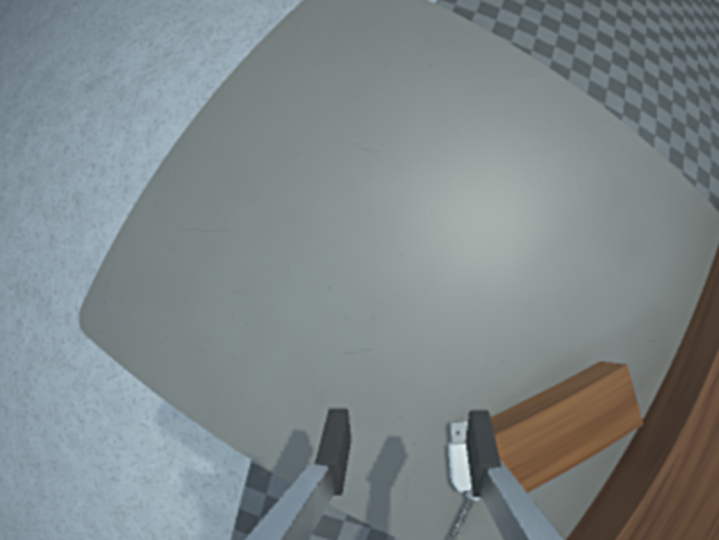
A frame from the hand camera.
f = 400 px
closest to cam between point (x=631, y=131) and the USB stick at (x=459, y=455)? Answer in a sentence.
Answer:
Weighing point (x=631, y=131) against the USB stick at (x=459, y=455) for camera distance, the nearer is the USB stick at (x=459, y=455).
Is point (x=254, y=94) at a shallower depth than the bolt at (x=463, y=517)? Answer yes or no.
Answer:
No
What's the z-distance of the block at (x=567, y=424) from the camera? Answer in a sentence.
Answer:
The camera sees the block at (x=567, y=424) at a depth of 176 mm.
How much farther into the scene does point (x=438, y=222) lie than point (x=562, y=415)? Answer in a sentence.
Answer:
Along the optical axis, point (x=438, y=222) is offset behind point (x=562, y=415) by 44 mm.
